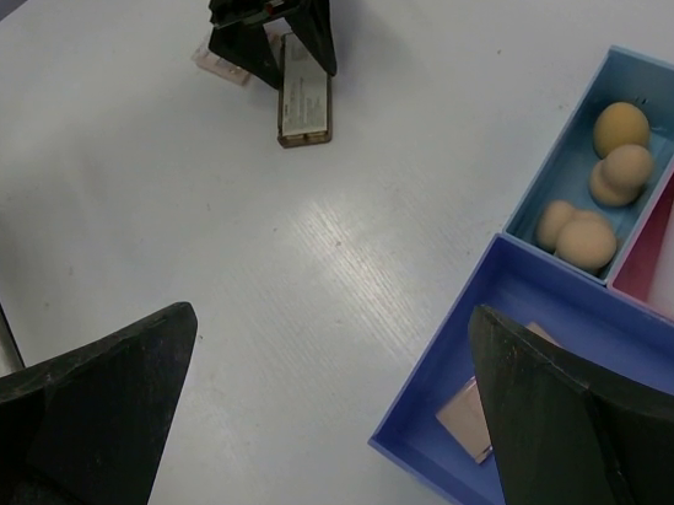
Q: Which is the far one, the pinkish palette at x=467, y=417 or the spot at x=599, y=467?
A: The pinkish palette at x=467, y=417 is farther.
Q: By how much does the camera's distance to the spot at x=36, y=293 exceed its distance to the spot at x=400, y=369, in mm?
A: Roughly 112mm.
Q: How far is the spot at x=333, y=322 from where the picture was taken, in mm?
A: Its depth is about 414mm.
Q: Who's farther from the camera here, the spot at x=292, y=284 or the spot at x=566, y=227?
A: I'd go with the spot at x=292, y=284.
